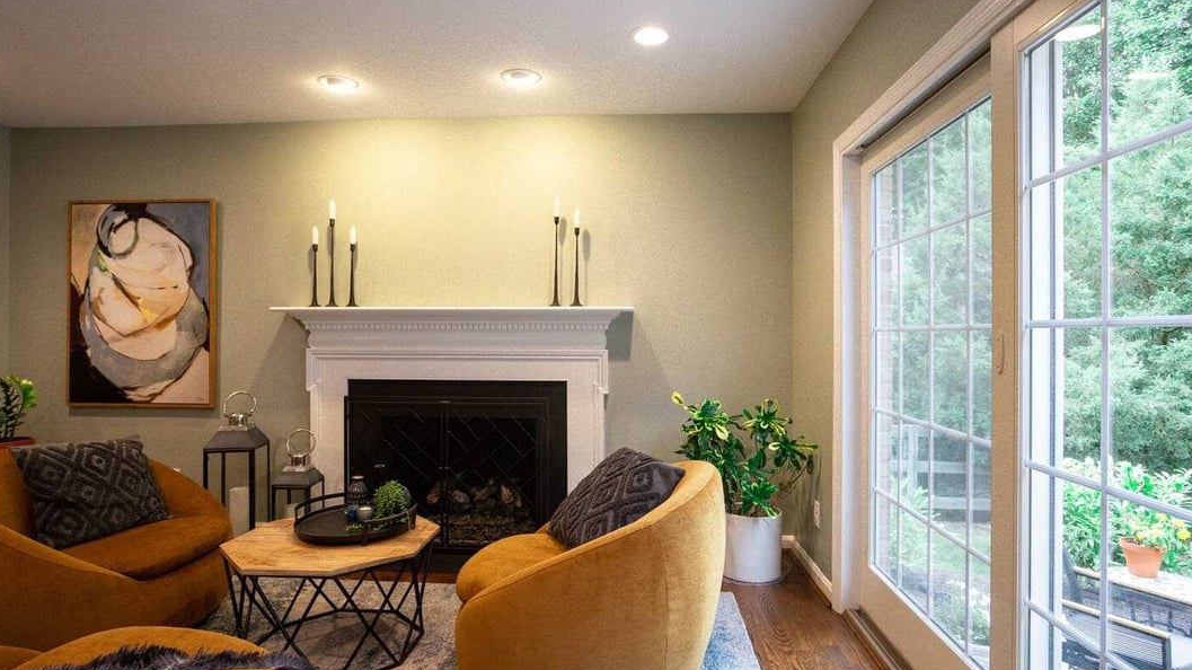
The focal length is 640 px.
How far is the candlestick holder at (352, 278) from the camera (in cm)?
358.2
